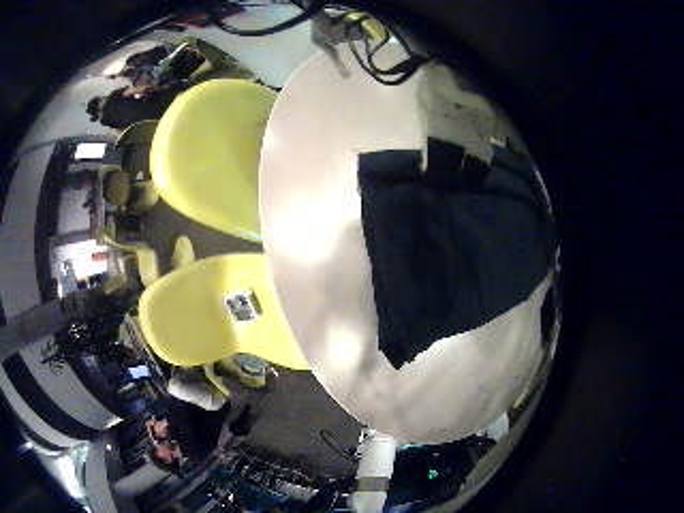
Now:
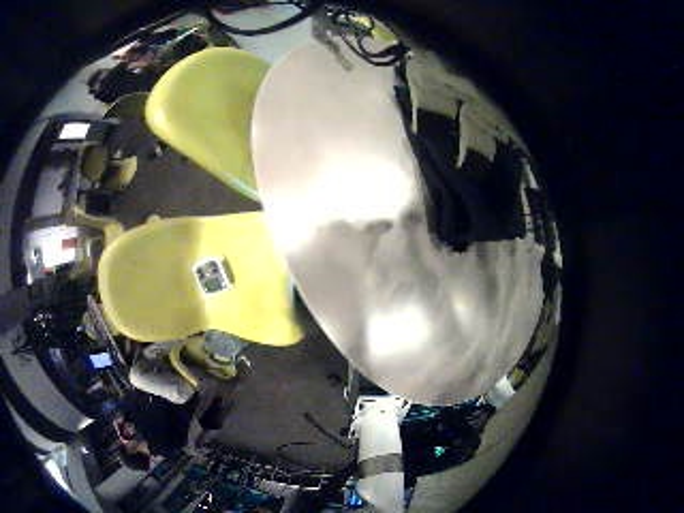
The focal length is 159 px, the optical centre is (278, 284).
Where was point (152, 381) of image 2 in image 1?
[188, 391]
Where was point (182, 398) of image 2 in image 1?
[215, 406]
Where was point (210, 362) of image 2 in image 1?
[242, 372]
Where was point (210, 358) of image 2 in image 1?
[242, 369]
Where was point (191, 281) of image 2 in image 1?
[223, 313]
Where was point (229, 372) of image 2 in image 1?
[259, 382]
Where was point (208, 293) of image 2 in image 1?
[238, 322]
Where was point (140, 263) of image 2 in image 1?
[176, 302]
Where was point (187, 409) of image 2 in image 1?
[218, 416]
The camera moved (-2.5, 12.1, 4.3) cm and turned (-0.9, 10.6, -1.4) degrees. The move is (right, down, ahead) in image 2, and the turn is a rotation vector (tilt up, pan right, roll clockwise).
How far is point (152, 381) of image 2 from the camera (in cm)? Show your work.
In image 1: (188, 391)
Lens distortion: too large to triangulate
Estimated depth ≈ 72.3 cm
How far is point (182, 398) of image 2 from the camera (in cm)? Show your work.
In image 1: (215, 406)
Lens distortion: too large to triangulate
Estimated depth ≈ 79.9 cm
